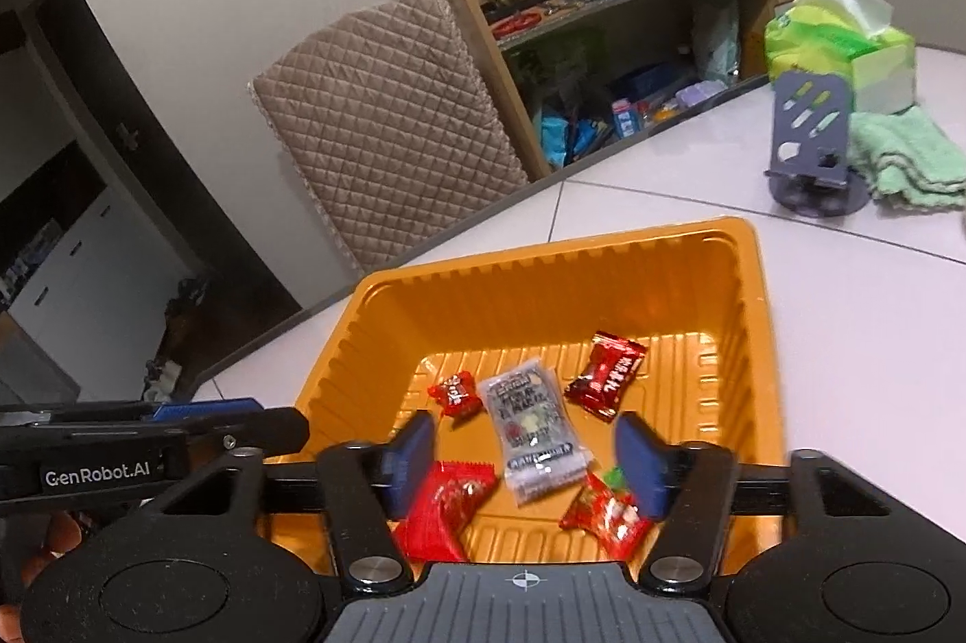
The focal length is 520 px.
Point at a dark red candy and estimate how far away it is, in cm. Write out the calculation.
Location: (604, 373)
Endpoints: (587, 364), (628, 386)
Apparent size = √((628 − 587)² + (386 − 364)²) = 47 px
Physical size ≈ 2.8 cm
Depth = focal length × physical size ÷ apparent size = 520 × 2.8 ÷ 47 = 31.0 cm
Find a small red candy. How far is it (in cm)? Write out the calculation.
Location: (455, 392)
Endpoints: (446, 378), (470, 419)
Apparent size = √((470 − 446)² + (419 − 378)²) = 48 px
Physical size ≈ 3.2 cm
Depth = focal length × physical size ÷ apparent size = 520 × 3.2 ÷ 48 = 34.7 cm
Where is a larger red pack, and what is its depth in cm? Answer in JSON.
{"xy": [444, 511], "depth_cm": 25.2}
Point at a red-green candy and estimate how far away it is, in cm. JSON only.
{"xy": [604, 514], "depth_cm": 22.8}
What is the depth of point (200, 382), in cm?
50.2
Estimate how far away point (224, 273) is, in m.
2.637
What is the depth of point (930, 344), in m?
0.231
